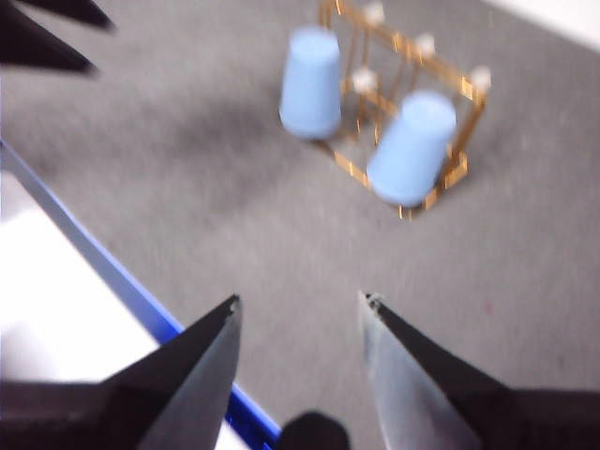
1. What's the fingertip-to-target distance if the target is the blue cup at (309, 108)? Round it. Reply in plain English.
The Euclidean distance from the gripper fingertips to the blue cup at (309, 108) is 16 inches.
